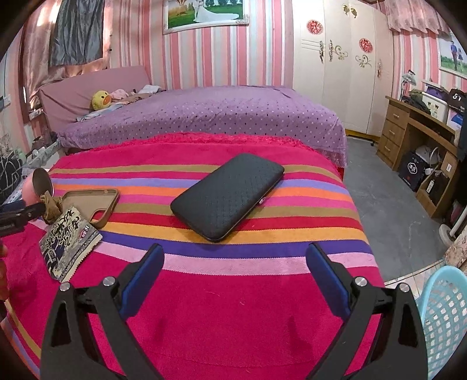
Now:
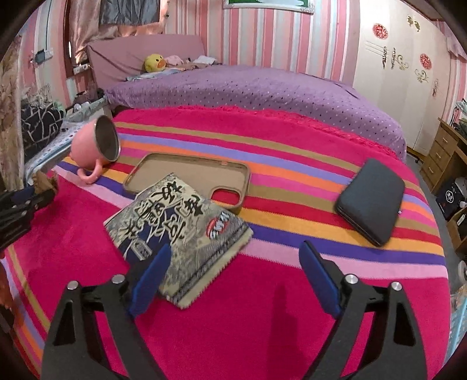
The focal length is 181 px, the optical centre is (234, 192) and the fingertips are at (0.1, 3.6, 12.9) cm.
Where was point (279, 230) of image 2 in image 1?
[123, 234]
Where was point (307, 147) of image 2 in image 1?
[180, 161]
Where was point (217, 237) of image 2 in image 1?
[81, 241]
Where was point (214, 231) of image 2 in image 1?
[81, 238]
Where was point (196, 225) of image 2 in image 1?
[75, 235]
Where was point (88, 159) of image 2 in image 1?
[33, 201]
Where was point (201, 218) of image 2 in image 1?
[77, 230]
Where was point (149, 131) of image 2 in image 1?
[72, 174]
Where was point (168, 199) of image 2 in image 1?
[66, 222]
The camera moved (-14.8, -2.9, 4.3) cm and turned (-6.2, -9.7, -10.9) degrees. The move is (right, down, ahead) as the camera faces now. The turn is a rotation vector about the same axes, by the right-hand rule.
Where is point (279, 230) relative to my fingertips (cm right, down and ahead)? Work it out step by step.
In image 1: (123, 234)
Lens distortion: too large to triangulate
Depth by eye ~ 16.1 cm
Right of the camera ~ 4.2 cm
Down from the camera ~ 3.6 cm
Offset = (right, down, depth) - fingertips = (4.2, 3.6, 16.1) - (0.1, 3.6, 12.9) = (4.1, 0.0, 3.2) cm
Would closing now pinch that exact spot? no
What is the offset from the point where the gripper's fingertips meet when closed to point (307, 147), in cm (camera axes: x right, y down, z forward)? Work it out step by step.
In image 1: (180, 161)
Lens distortion: too large to triangulate
Depth by eye ~ 25.2 cm
Right of the camera ~ 11.1 cm
Down from the camera ~ -6.8 cm
Offset = (right, down, depth) - fingertips = (11.1, -6.8, 25.2) - (0.1, 3.6, 12.9) = (11.0, -10.4, 12.3) cm
Would closing now pinch that exact spot? no
